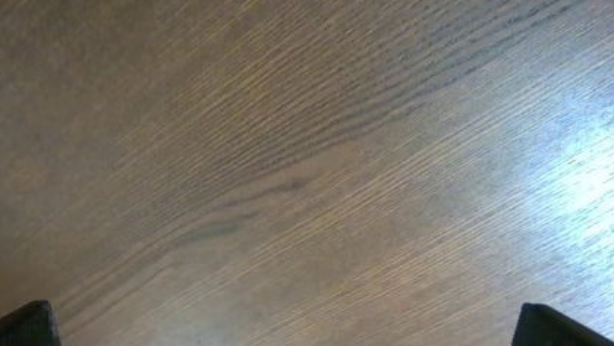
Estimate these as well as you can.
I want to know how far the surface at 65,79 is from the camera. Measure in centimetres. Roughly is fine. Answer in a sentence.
From the lens, the surface at 65,79 is about 26 centimetres away.
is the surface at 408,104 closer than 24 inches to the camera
Yes
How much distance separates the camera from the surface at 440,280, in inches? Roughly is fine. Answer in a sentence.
The distance between the lens and the surface at 440,280 is 12 inches.
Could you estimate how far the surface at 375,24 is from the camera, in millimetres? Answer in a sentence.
The range from the camera to the surface at 375,24 is 237 millimetres.
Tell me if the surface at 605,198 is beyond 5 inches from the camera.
Yes
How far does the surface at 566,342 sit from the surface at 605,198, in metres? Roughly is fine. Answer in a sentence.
The surface at 605,198 and the surface at 566,342 sit about 0.22 metres from each other.
